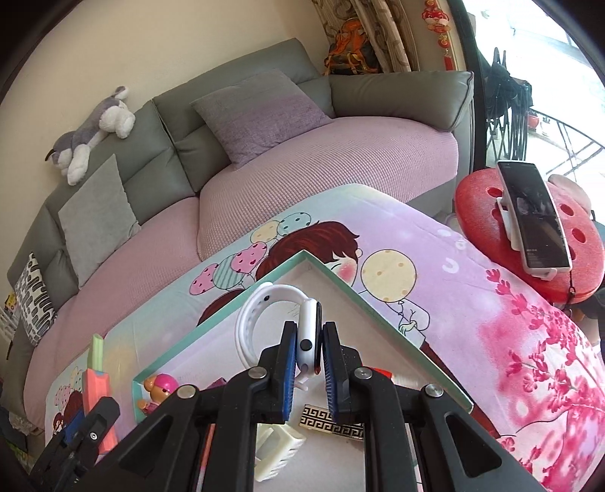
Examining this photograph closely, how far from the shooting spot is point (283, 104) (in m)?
0.696

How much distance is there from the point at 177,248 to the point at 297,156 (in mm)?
387

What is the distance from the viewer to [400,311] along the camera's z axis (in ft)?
0.671

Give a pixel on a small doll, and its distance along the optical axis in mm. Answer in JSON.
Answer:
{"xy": [161, 388], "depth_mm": 193}

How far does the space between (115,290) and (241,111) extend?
70.7cm

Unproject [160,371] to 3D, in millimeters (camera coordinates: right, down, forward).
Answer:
(-188, 133, 234)

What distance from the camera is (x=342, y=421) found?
0.066 metres

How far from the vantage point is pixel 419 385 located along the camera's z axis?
0.482ft

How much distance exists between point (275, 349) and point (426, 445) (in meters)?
0.074

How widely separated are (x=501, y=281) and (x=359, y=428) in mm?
200

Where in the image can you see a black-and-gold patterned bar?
(329, 424)

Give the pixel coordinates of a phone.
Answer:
[533,215]

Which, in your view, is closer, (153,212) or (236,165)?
(236,165)

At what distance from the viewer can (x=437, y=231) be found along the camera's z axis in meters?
0.256

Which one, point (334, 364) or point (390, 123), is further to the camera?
point (390, 123)

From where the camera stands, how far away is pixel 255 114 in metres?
0.677

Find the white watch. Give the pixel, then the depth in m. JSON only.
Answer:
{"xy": [308, 336], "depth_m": 0.108}

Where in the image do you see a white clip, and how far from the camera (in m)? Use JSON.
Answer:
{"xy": [278, 446], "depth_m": 0.135}

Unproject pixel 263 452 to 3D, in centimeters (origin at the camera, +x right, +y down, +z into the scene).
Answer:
(-3.4, 14.2, 13.6)

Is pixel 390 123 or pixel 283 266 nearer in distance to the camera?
pixel 283 266

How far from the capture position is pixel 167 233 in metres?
0.580

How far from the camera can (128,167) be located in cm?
70.6
